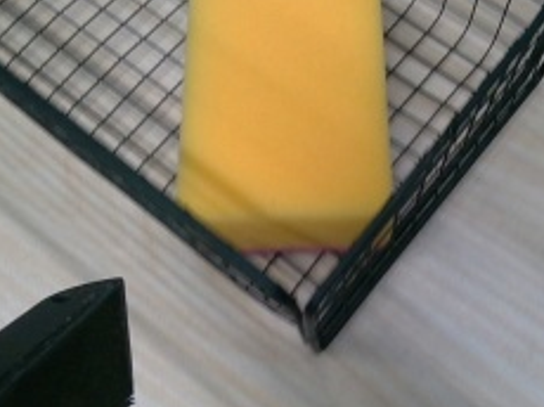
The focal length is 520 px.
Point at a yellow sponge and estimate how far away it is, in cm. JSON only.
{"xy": [287, 176], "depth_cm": 16.1}
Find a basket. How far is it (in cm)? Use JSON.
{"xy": [69, 39], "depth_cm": 22.0}
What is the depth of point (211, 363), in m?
0.179
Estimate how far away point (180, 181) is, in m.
0.164
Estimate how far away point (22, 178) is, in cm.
20.2
